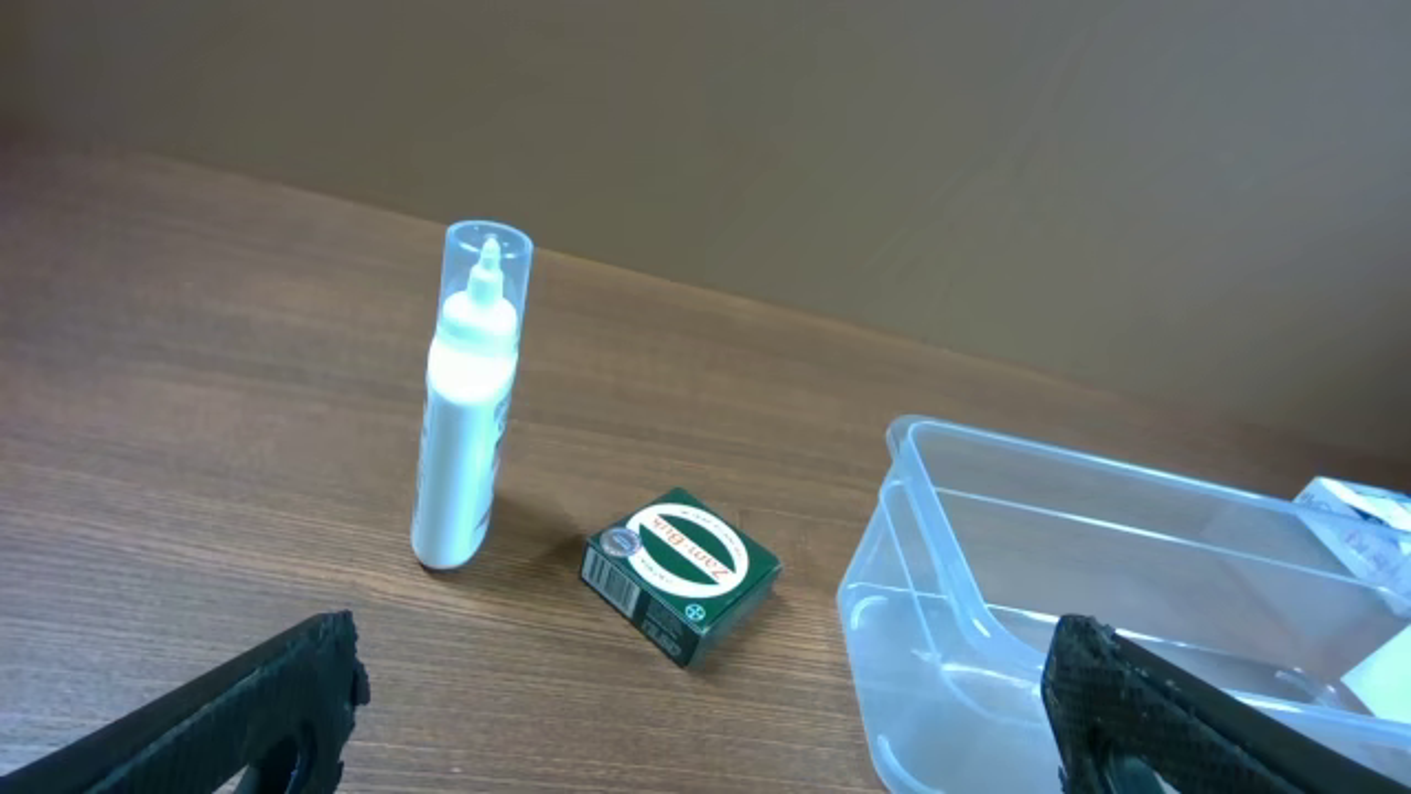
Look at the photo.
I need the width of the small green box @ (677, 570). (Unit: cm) 6.6 cm
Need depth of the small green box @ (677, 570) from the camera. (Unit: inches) 11.7 in
